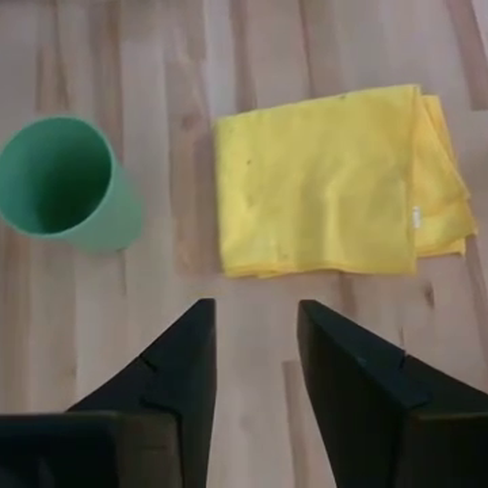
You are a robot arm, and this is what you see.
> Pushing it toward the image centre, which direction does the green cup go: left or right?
Right.
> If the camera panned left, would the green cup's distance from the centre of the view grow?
No.
